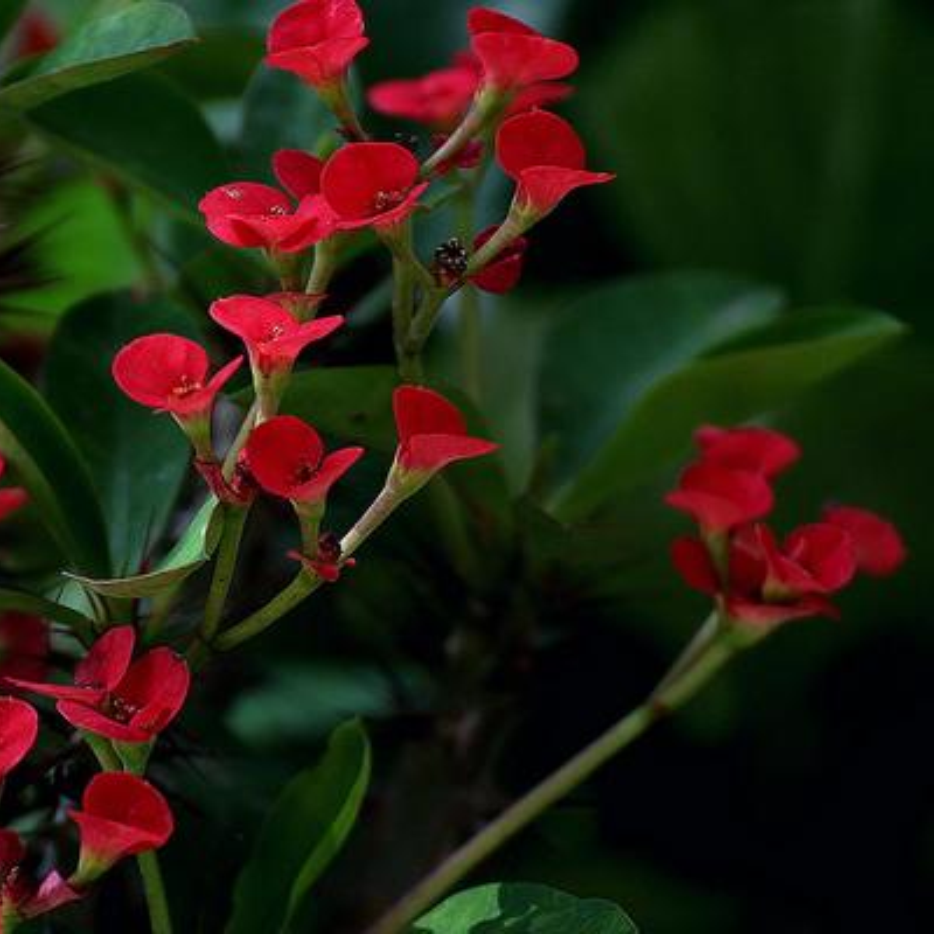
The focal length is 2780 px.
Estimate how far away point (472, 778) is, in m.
0.341
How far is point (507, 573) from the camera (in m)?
0.340
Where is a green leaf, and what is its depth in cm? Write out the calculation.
Pixel: (727, 393)
Opposite edges: (556, 500), (876, 311)
Size in pixels = √((876 − 556)² + (500 − 311)²) = 372 px
True size ≈ 4.5 cm
Distance = focal length × true size ÷ size in pixels = 2780 × 4.5 ÷ 372 = 33.6 cm
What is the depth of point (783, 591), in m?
0.290
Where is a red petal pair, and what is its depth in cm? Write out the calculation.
Pixel: (120, 689)
Opposite edges: (8, 682), (187, 685)
Size in pixels = √((187 − 8)² + (685 − 682)²) = 179 px
True size ≈ 1.7 cm
Distance = focal length × true size ÷ size in pixels = 2780 × 1.7 ÷ 179 = 26.4 cm
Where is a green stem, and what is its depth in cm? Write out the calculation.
Pixel: (222, 570)
Opposite edges: (206, 640), (237, 505)
Size in pixels = √((237 − 206)² + (640 − 505)²) = 139 px
True size ≈ 1.3 cm
Distance = focal length × true size ÷ size in pixels = 2780 × 1.3 ÷ 139 = 26.0 cm
